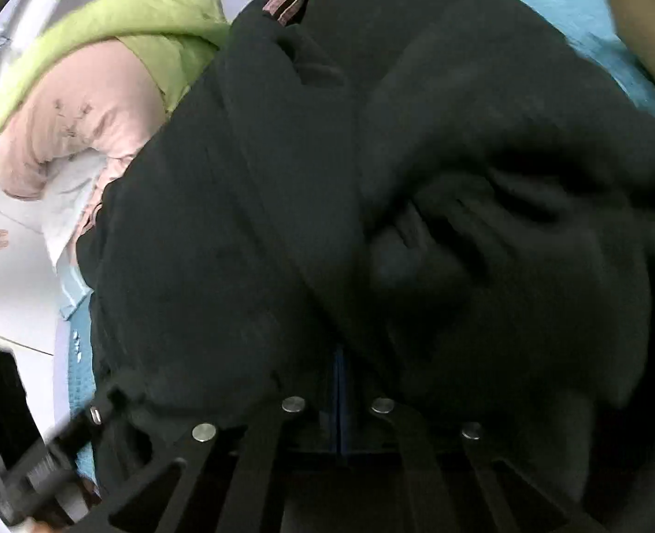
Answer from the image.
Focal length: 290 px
Question: which of the spot at <149, 211> and the spot at <316, 256> does the camera see from farther away
Answer: spot at <149, 211>

Question: In this photo, does the jacket at <383, 208> lie less than 20 cm from the point the shot was taken from?
Answer: yes

Question: Is the spot at <334, 145> out past 20 cm from the camera?
Answer: no

Question: Please estimate how far the spot at <149, 211> lies from the jacket at <383, 208>. [centimetres] Just the number.
Answer: 13.9

Question: What's the range from the camera to the spot at <458, 178>? [centimetres] Just the number.
Answer: 10.3

Question: If I'm looking through this camera, how far away is the spot at <434, 198>? [centimetres] Just the number.
Answer: 10.8

